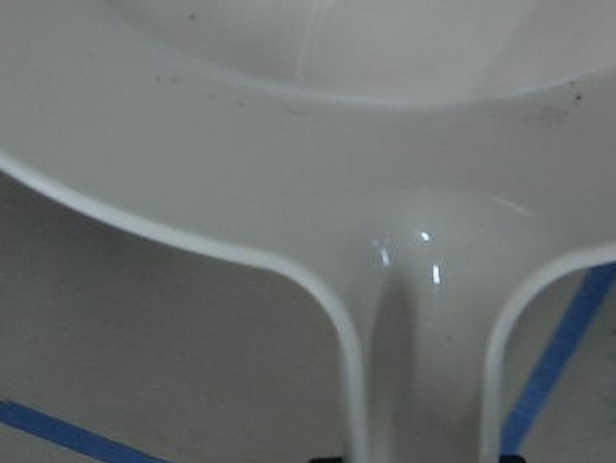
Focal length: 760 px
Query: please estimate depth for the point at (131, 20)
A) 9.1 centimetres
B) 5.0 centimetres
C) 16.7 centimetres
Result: C
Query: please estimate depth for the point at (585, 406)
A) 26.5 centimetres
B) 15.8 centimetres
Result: A
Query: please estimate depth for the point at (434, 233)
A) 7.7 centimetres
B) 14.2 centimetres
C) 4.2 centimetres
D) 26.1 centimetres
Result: B
